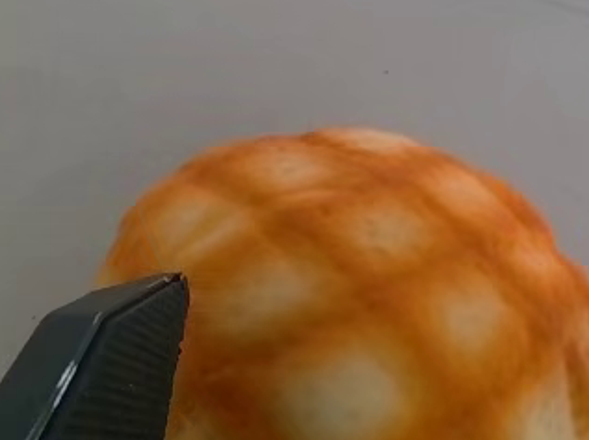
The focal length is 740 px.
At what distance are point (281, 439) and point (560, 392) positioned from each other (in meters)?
0.044

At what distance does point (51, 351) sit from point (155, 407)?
21 millimetres

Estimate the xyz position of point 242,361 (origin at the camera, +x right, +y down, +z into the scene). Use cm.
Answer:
(-0.7, 2.0, 10.2)

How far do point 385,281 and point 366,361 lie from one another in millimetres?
13

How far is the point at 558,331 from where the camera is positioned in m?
0.112

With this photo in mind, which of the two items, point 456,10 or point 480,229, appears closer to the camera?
point 480,229

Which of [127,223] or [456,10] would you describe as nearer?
[127,223]

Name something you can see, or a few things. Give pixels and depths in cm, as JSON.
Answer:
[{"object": "orange snack", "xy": [363, 366], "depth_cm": 9.9}]

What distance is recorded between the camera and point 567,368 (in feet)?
0.365

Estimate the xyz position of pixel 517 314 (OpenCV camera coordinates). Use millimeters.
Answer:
(34, 15, 108)

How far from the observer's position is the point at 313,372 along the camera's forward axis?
100 mm

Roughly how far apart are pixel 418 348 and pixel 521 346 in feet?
0.056

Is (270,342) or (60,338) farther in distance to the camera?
(270,342)

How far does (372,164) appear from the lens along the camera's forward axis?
0.128 meters

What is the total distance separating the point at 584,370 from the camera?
0.375 feet

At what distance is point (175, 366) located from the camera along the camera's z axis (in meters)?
0.098

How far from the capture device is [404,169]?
0.127 meters

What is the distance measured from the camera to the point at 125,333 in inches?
3.20
